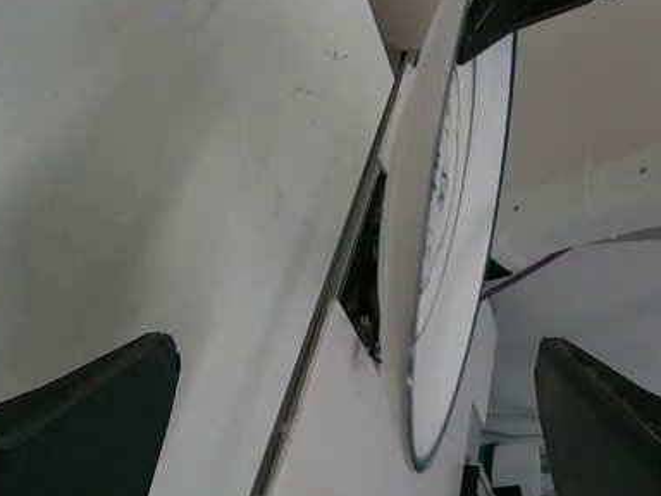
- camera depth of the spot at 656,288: 117.3 centimeters
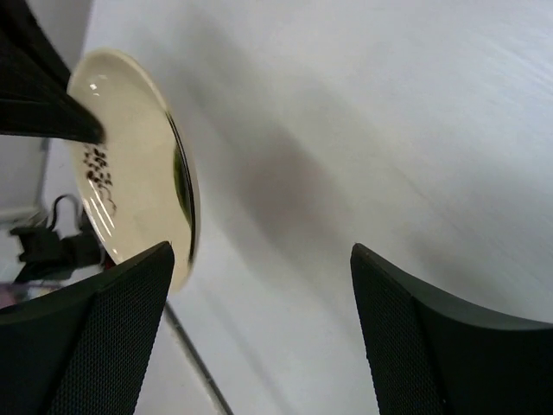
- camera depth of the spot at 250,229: 39.0 centimeters
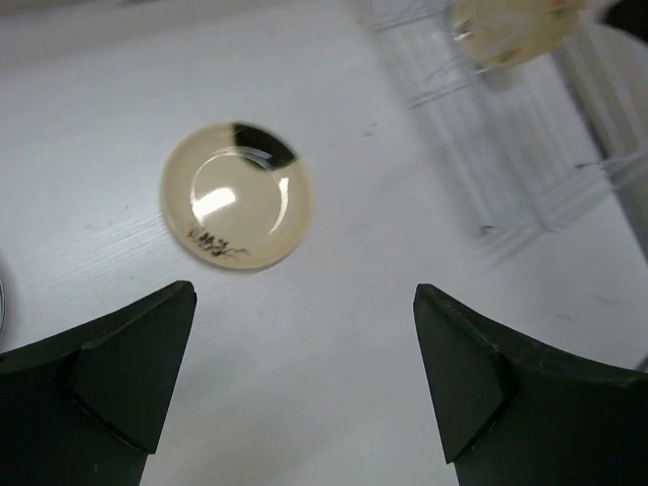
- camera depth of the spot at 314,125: 46.2 centimeters
